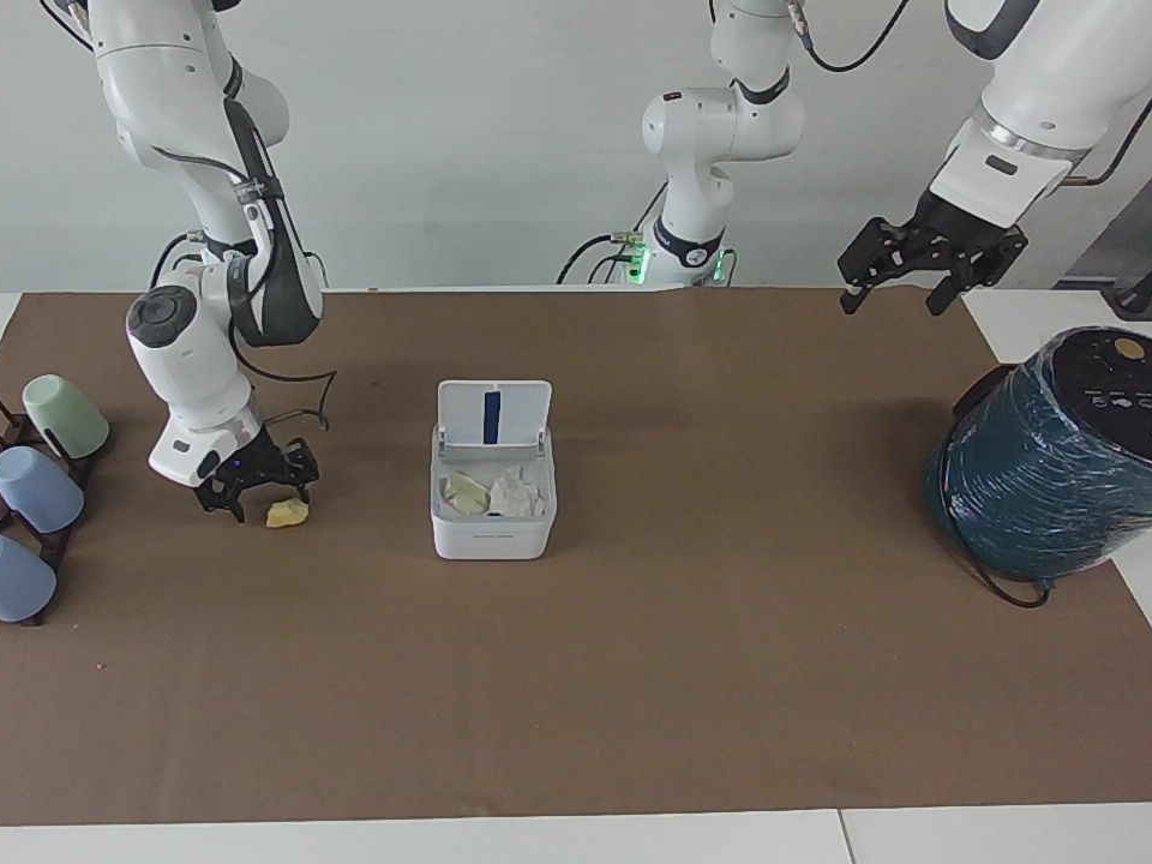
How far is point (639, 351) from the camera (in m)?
1.173
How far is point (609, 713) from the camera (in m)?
0.845
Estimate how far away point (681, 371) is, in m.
1.150
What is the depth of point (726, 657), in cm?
88.7
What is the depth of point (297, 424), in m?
1.077
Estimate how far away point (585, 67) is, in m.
1.588
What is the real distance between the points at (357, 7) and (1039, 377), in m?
1.335
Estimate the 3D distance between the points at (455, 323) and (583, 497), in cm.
37.5
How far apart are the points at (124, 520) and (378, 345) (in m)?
0.449
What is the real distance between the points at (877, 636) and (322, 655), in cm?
67.8
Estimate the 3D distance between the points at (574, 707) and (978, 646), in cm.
50.8
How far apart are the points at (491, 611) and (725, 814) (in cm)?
33.4
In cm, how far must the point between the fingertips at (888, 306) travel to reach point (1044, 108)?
23.6
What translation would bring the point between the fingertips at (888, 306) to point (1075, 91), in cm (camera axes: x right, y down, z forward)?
-0.4, -10.6, -23.1
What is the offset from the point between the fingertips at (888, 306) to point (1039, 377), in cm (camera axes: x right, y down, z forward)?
23.1, 6.2, 10.5
